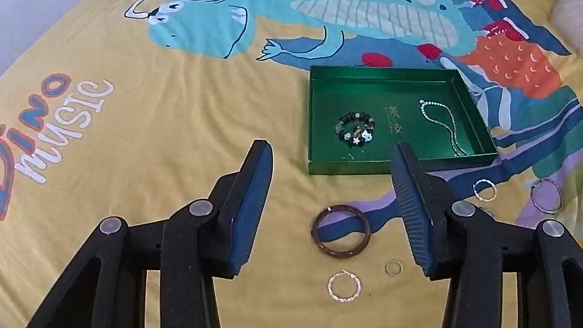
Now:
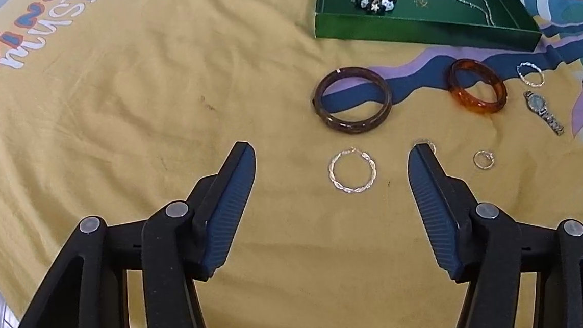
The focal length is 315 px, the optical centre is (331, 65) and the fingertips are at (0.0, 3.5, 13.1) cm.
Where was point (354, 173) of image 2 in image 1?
[345, 288]
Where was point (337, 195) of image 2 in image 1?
[334, 305]
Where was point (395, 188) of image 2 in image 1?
[374, 298]
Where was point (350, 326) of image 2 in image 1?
out of view
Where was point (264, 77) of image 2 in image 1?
[271, 214]
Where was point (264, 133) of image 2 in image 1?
[277, 262]
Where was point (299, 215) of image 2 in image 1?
[310, 320]
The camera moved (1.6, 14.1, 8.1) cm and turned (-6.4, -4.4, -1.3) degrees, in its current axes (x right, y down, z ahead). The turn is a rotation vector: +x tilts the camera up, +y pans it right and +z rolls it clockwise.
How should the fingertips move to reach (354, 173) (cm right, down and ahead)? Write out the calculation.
In image 1: (345, 288)
Lens distortion: too large to triangulate
Depth by eye ≈ 24.9 cm
Right of the camera ≈ 1.9 cm
Down from the camera ≈ 8.9 cm
From the fingertips = (right, down, depth) − fingertips = (1.9, 8.9, 24.9) − (0.0, 3.5, 13.1) = (1.9, 5.4, 11.8) cm
Between the fingers? no
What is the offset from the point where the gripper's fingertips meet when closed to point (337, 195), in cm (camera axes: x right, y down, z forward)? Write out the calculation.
In image 1: (334, 305)
Lens distortion: too large to triangulate
Depth by eye ≈ 23.3 cm
Right of the camera ≈ 0.5 cm
Down from the camera ≈ 10.2 cm
From the fingertips = (right, down, depth) − fingertips = (0.5, 10.2, 23.3) − (0.0, 3.5, 13.1) = (0.5, 6.7, 10.2) cm
Between the fingers? no
